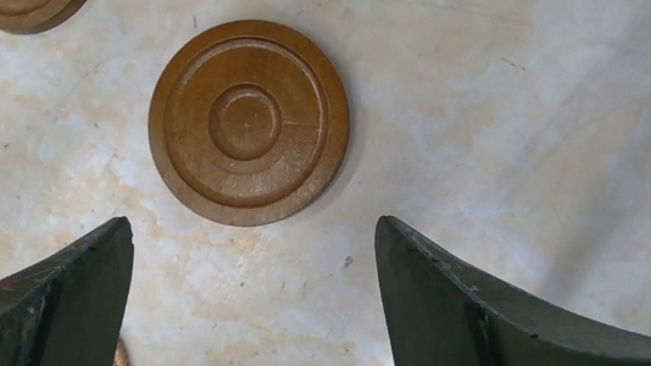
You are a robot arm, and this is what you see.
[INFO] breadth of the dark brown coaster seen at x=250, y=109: 109mm
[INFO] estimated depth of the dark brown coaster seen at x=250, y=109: 285mm
